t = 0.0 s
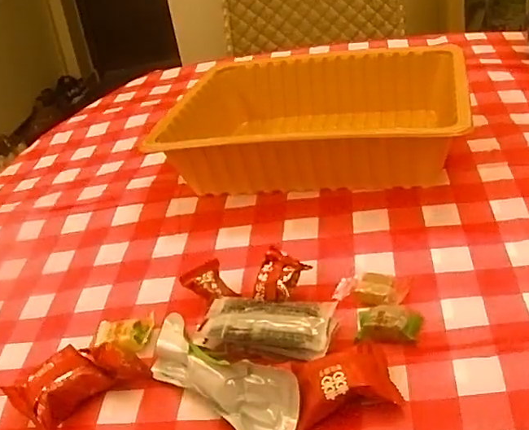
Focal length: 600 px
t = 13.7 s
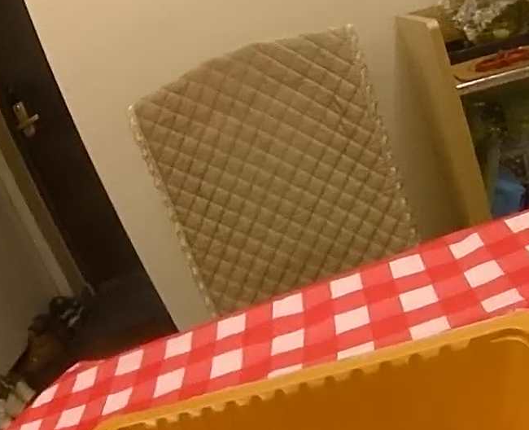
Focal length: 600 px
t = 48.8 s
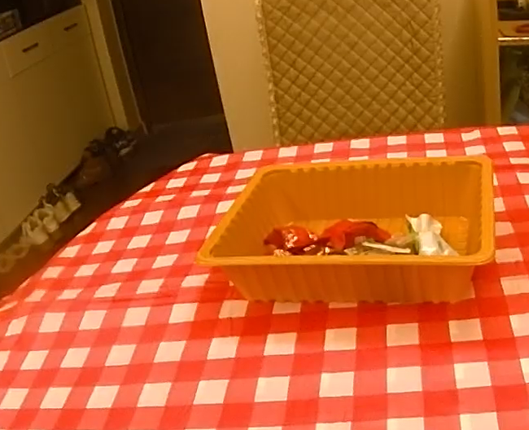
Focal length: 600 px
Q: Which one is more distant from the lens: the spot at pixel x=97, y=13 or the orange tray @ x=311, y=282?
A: The spot at pixel x=97, y=13
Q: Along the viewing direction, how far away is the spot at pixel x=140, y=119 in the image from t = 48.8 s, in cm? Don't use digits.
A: Three hundred seventy-one centimetres
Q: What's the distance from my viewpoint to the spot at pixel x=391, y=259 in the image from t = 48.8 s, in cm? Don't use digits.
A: Fifty-one centimetres
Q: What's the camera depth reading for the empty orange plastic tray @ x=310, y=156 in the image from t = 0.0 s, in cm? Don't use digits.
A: Forty-nine centimetres
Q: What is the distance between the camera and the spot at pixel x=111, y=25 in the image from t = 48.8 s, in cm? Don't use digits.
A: Three hundred forty centimetres
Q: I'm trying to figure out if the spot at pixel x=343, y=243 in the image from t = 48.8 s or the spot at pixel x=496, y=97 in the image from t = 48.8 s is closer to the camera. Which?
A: The spot at pixel x=343, y=243 in the image from t = 48.8 s
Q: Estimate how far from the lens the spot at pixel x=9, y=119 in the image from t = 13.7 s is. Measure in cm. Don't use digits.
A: Three hundred seven centimetres
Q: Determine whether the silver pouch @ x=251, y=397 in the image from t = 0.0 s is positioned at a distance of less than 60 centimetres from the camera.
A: Yes
